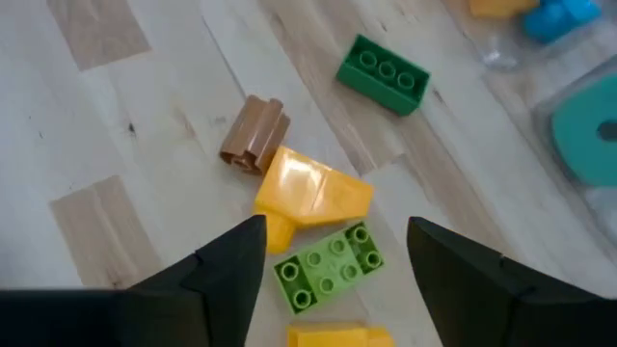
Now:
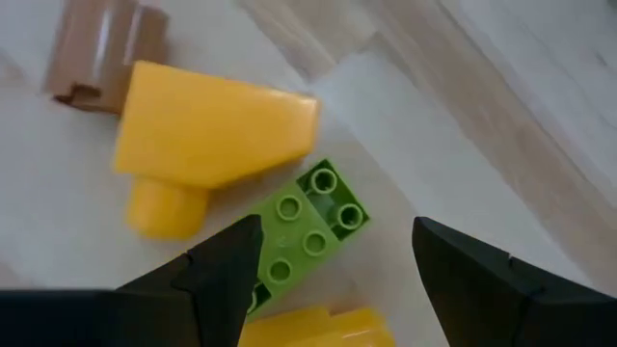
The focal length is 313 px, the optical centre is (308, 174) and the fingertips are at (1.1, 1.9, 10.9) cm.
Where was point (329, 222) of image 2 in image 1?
[359, 261]
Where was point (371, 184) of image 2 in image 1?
[387, 243]
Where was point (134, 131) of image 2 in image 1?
[271, 182]
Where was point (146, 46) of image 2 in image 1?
[278, 136]
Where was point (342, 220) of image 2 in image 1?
[368, 260]
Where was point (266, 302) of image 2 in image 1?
[313, 305]
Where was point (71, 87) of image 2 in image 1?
[243, 152]
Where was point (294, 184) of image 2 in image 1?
[342, 233]
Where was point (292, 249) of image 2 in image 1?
[336, 272]
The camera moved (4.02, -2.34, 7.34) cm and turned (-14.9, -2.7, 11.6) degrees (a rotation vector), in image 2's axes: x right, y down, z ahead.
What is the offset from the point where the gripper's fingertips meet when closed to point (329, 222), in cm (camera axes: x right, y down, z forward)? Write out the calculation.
Same point in image 1: (359, 261)
Lens distortion: small
Corrected for the turn = (359, 261) rotated by (14.9, 2.7, -11.6) degrees = (380, 165)
Parallax in y = 165 - 222 = -57 px
Pixels from centre = 165 - 174 = -9 px
Depth = (focal length * move down - pixels from centre * move ahead) / parallax = (313 * (-2.34) - (-9) * 7.34) / (-57) = (-732.42 - (-66.06)) / (-57) = -666.36 / (-57) = 11.7 cm
Right of the camera = (x - centre x) * depth / focal length = (329 - 308) * 11.7 / 313 = 0.8 cm
Down from the camera = (y - centre y) * depth / focal length = (222 - 174) * 11.7 / 313 = 1.8 cm
From the fingertips = (right, down, depth) - fingertips = (0.8, 1.8, 11.7) - (1.1, 1.9, 10.9) = (-0.3, -0.1, 0.8) cm
Would the fingertips close on that exact spot? maybe
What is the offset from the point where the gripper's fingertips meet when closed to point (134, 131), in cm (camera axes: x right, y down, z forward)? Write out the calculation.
Same point in image 1: (271, 182)
Lens distortion: small
Corrected for the turn = (271, 182) rotated by (14.9, 2.7, -11.6) degrees = (279, 106)
Parallax in x = 279 - 134 = 145 px
Pixels from centre = 279 - 308 = -29 px
Depth = (focal length * move right - pixels from centre * move ahead) / parallax = (313 * 4.02 - (-29) * 7.34) / 145 = (1258.26 - (-212.86)) / 145 = 1471.12 / 145 = 10.1 cm
Right of the camera = (x - centre x) * depth / focal length = (134 - 308) * 10.1 / 313 = -5.6 cm
Down from the camera = (y - centre y) * depth / focal length = (131 - 174) * 10.1 / 313 = -1.4 cm
From the fingertips = (right, down, depth) - fingertips = (-5.6, -1.4, 10.1) - (1.1, 1.9, 10.9) = (-6.7, -3.3, -0.8) cm
Would the fingertips close on that exact spot? no
